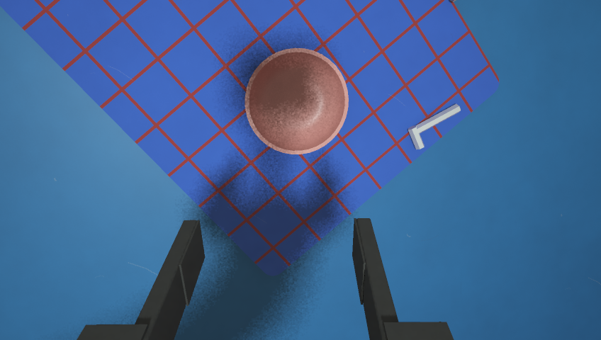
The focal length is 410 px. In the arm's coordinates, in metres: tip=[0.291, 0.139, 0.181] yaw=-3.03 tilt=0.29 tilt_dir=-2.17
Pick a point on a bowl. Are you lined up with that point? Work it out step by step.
Bowl: pixel (296, 100)
Where the gripper would land: (246, 143)
Error right in the picture ≈ 0.042 m
Error up in the picture ≈ 0.035 m
Picture right, in the arm's axes = (cos(yaw), sin(yaw)) = (cos(-3.03), sin(-3.03)) = (-0.994, -0.111)
Picture up, in the arm's axes = (-sin(yaw), cos(yaw)) = (0.111, -0.994)
Move = error right × picture right + error up × picture up = 0.042 × (-0.994, -0.111) + 0.035 × (0.111, -0.994) = (-0.038, -0.039) m
New position = tip + move = (0.291, 0.139) + (-0.038, -0.039) = (0.253, 0.100) m
Distance to move = √((-0.038)² + (-0.039)²) = 0.054 m
Lined up (within 0.02 m)? 0.054 ≥ 0.02, so no
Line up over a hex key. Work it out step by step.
Hex key: pixel (429, 124)
Where the gripper would land: (246, 143)
Error right in the picture ≈ 0.159 m
Error up in the picture ≈ 0.011 m
Picture right, in the arm's axes = (cos(yaw), sin(yaw)) = (cos(-3.03), sin(-3.03)) = (-0.994, -0.111)
Picture up, in the arm's axes = (-sin(yaw), cos(yaw)) = (0.111, -0.994)
Move = error right × picture right + error up × picture up = 0.159 × (-0.994, -0.111) + 0.011 × (0.111, -0.994) = (-0.157, -0.029) m
New position = tip + move = (0.291, 0.139) + (-0.157, -0.029) = (0.134, 0.110) m
Distance to move = √((-0.157)² + (-0.029)²) = 0.160 m
Lined up before the move (within 0.02 m)? 0.160 ≥ 0.02, so no
